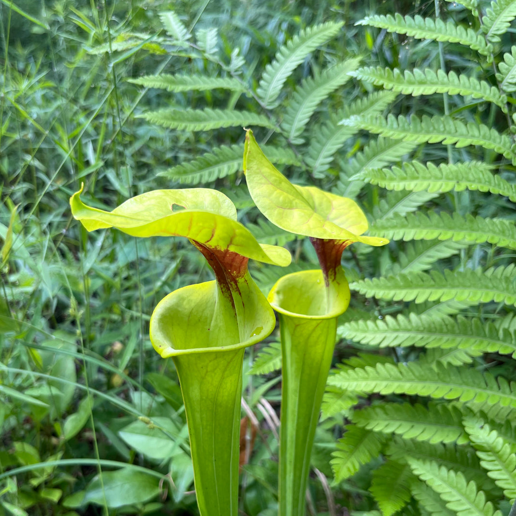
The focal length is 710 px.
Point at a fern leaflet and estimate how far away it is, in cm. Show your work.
Position in the image: (432, 83)
Edge pixels: (356, 73), (505, 97)
Size in pixels = sqrt((505 - 356)**2 + (97 - 73)**2) = 151 px
Real size ~ 17.1 cm
Depth = focal length * real size / size in pixels = 710 * 17.1 / 151 = 80.4 cm
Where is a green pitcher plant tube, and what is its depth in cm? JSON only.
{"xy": [302, 332], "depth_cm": 66.9}
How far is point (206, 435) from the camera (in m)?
0.632
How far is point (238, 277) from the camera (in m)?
0.607
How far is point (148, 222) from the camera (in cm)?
50.3
